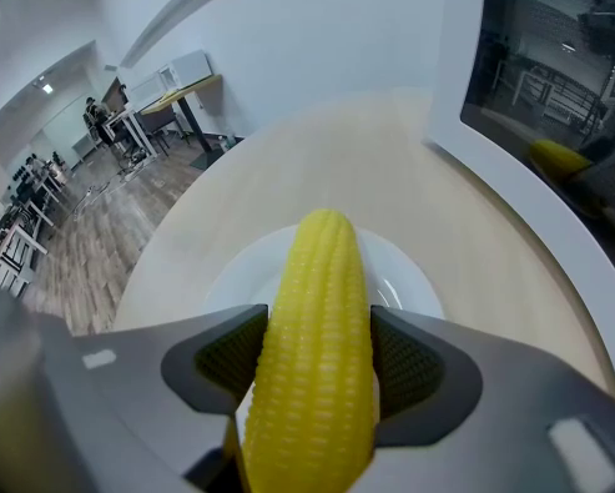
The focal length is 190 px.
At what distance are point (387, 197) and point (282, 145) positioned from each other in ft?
0.55

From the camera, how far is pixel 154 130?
1.60 meters

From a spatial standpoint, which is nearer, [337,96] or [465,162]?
[465,162]

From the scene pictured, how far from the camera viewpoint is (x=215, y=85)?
122.1 centimetres

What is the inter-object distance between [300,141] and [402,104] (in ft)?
0.76

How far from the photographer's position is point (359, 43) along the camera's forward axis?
56.0 centimetres

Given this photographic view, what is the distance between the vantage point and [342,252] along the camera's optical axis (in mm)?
100

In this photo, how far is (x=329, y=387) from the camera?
0.223ft

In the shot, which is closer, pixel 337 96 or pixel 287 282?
pixel 287 282

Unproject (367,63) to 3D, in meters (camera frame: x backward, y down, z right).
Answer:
(-0.630, -0.883, 0.282)

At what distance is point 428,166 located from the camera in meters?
0.17

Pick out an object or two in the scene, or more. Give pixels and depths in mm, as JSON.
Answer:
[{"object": "small white plate", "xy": [409, 276], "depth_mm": 115}, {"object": "yellow corn cob", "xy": [318, 278], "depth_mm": 94}]

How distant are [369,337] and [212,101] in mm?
2158

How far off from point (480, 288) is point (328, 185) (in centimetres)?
16.1

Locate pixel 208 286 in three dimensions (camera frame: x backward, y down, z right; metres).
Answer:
(-0.148, 0.034, -0.080)

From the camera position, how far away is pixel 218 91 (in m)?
1.26

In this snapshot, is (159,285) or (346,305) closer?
(346,305)

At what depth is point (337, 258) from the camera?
0.10 m
